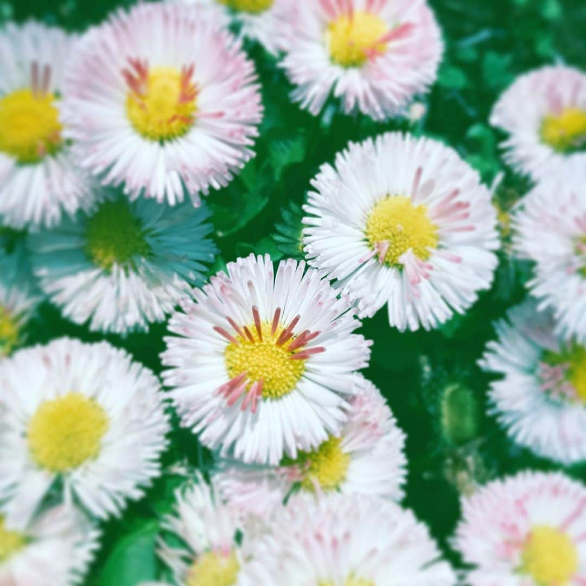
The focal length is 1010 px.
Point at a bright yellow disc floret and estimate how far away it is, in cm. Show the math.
Position in the image: (67, 432)
Endpoints: (34, 459), (99, 404)
Size in pixels = sqrt((99 - 34)**2 + (459 - 404)**2) = 85 px
Real size ~ 1.1 cm
Distance from the camera = focal length * real size / size in pixels = 1010 * 1.1 / 85 = 13.1 cm
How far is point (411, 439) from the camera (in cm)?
16.4
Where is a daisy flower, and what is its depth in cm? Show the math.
Position in the image: (264, 360)
Endpoints: (224, 454), (305, 263)
Size in pixels = sqrt((305 - 224)**2 + (454 - 263)**2) = 207 px
Real size ~ 2.8 cm
Distance from the camera = focal length * real size / size in pixels = 1010 * 2.8 / 207 = 13.7 cm
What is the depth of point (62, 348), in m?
0.144
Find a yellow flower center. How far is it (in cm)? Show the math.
Position in the image: (265, 361)
Endpoints: (230, 342), (298, 380)
Size in pixels = sqrt((298 - 230)**2 + (380 - 342)**2) = 78 px
Real size ~ 1.1 cm
Distance from the camera = focal length * real size / size in pixels = 1010 * 1.1 / 78 = 14.2 cm
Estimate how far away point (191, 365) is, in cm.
13.7
